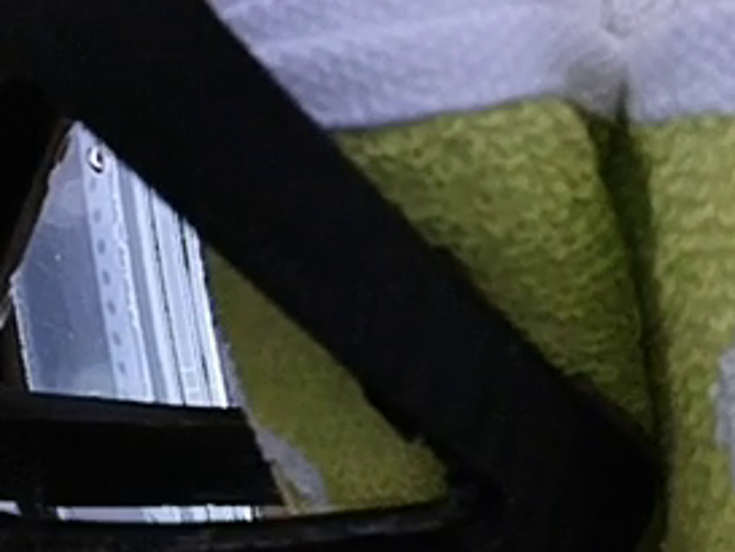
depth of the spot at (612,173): 6.3 cm.
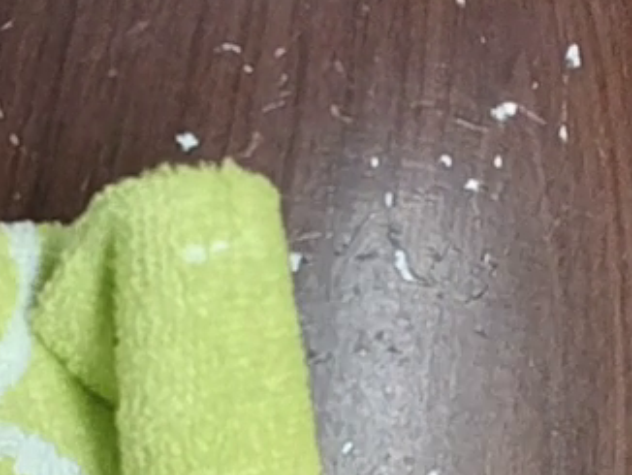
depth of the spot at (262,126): 12.2 cm.
